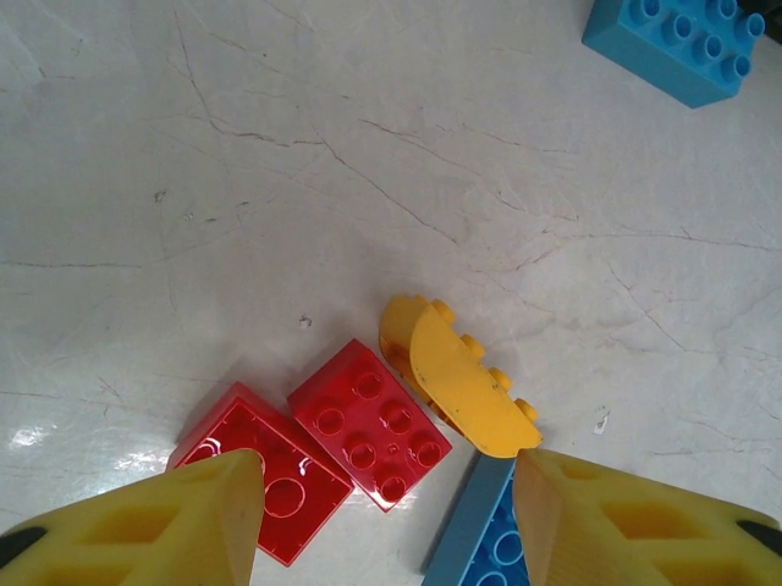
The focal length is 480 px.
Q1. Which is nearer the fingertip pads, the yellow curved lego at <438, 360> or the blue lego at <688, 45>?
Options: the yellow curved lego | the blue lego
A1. the yellow curved lego

